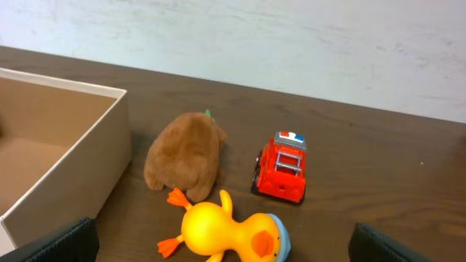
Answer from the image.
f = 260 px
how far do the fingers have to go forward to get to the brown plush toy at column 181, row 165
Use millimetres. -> 183
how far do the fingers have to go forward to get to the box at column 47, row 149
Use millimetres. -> 244
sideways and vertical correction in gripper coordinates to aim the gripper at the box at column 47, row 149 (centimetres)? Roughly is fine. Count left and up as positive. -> [23, -8]
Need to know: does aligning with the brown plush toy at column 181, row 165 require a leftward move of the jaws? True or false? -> True.
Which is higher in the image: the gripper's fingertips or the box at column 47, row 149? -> The box at column 47, row 149.
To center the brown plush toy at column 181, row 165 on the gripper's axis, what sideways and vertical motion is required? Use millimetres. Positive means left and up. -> [43, -70]
